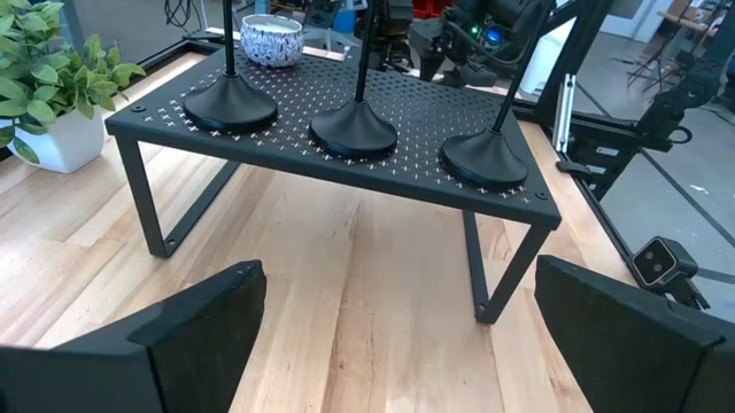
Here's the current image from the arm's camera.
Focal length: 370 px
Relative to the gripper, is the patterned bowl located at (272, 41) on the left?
yep
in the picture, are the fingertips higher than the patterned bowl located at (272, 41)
Nope.
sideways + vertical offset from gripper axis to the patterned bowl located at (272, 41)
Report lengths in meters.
It's 0.105 m to the left and 0.086 m up in the gripper's frame.
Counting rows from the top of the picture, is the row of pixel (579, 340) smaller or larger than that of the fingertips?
The row number is larger for pixel (579, 340).
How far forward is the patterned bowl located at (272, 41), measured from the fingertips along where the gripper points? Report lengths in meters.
About 0.292 m along the axis.
